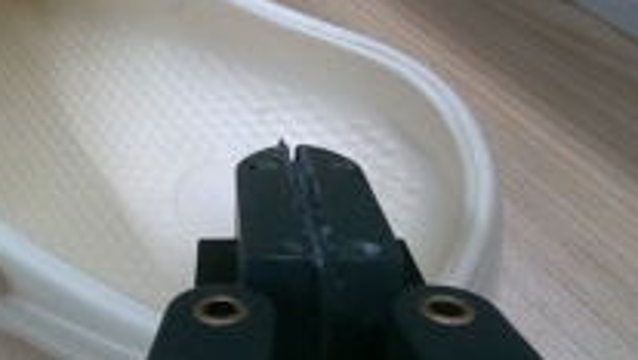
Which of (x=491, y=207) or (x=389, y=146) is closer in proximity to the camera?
(x=491, y=207)

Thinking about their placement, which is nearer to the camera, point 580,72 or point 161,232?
point 161,232

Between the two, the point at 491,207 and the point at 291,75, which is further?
the point at 291,75

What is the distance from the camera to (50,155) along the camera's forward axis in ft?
0.595

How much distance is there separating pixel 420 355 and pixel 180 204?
0.382ft

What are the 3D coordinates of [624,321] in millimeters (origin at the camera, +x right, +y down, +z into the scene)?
(68, 32, 161)

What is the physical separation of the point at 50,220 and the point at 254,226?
10.9cm

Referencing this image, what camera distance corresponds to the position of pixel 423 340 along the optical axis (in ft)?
0.228

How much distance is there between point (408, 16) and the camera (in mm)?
208

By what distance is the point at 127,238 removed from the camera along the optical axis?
171 millimetres

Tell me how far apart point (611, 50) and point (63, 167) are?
0.156 metres

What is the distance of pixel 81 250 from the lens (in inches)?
6.67

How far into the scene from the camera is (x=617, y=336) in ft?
0.525

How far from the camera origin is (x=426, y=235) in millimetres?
150

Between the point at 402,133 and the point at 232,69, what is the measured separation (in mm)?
49

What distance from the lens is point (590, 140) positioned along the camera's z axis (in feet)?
0.603

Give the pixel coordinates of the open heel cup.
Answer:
(97, 109)

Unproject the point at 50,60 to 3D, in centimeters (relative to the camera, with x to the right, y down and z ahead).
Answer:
(-8.0, -3.6, 19.1)
